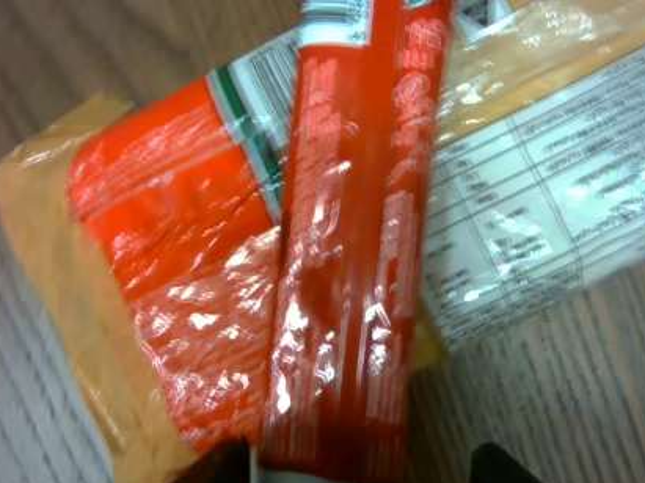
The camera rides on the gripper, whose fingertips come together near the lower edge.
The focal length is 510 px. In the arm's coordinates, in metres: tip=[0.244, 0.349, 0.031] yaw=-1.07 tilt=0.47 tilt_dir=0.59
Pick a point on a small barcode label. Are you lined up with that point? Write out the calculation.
Small barcode label: pixel (346, 32)
Spot straight below the gripper: (360, 466)
Error right in the picture ≈ -0.003 m
Error up in the picture ≈ 0.082 m
Picture right, in the arm's axes = (cos(yaw), sin(yaw)) = (cos(-1.07), sin(-1.07)) = (0.480, -0.877)
Picture up, in the arm's axes = (-sin(yaw), cos(yaw)) = (0.877, 0.480)
Move = error right × picture right + error up × picture up = -0.003 × (0.480, -0.877) + 0.082 × (0.877, 0.480) = (0.070, 0.042) m
Goal = tip + move = (0.244, 0.349) + (0.070, 0.042) = (0.314, 0.391) m
Length of the move = √(0.070² + 0.042²) = 0.082 m
Lined up (within 0.02 m)? 0.082 ≥ 0.02, so no
